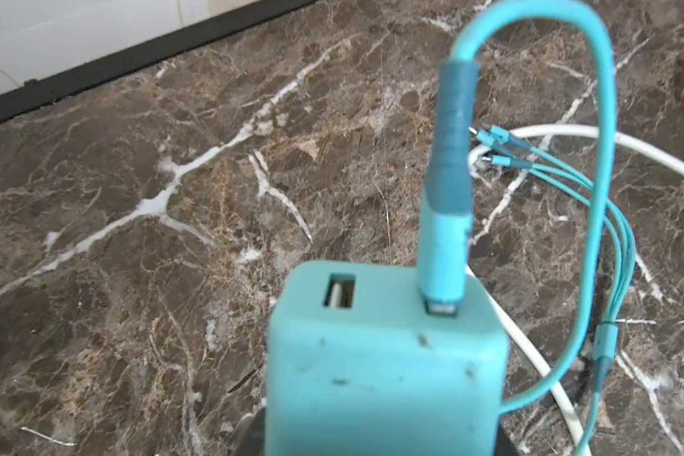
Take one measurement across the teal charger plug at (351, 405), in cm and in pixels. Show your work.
Physical size ~ 3.8 cm
Edge pixels: (268, 398), (497, 418)
Size in pixels = sqrt((497 - 268)**2 + (418 - 398)**2) = 230 px
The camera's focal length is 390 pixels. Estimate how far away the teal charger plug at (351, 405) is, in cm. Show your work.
Depth = focal length * physical size / size in pixels = 390 * 3.8 / 230 = 6.4 cm
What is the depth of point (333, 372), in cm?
6.2
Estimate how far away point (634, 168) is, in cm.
30.7
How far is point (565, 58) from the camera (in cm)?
33.6
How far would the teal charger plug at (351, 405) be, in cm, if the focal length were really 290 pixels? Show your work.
Depth = focal length * physical size / size in pixels = 290 * 3.8 / 230 = 4.8 cm
